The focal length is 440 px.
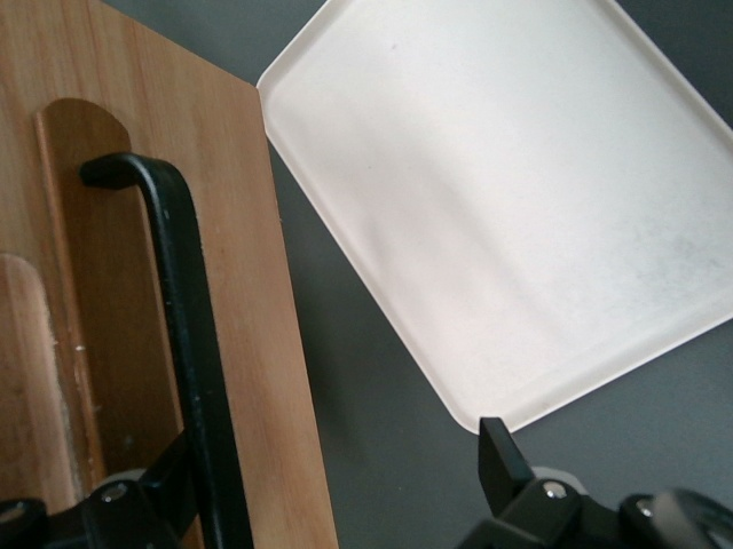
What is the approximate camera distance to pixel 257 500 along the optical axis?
0.561ft

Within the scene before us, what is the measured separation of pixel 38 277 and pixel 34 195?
0.025 m

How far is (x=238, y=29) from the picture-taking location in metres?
0.433

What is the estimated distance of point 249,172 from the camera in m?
0.220

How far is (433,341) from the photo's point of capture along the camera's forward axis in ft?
1.238

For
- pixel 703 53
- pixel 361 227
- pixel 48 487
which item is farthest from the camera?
pixel 361 227

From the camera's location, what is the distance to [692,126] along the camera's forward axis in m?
0.293

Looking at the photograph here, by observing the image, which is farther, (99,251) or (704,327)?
(704,327)

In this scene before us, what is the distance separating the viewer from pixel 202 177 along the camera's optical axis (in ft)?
0.620

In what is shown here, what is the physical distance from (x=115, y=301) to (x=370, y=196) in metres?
0.275

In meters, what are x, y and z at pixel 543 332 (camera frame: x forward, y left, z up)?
(0.341, -0.133, -0.045)

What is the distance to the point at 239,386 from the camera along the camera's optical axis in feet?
0.588

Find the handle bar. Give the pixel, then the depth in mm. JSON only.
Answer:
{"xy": [189, 332], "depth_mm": 119}

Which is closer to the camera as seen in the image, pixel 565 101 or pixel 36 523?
pixel 36 523

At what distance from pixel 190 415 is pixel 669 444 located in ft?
1.118

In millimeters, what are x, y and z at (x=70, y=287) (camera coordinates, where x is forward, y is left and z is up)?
(128, 88, -4)

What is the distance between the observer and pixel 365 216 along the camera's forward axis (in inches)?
15.48

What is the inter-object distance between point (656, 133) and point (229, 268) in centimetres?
29.6
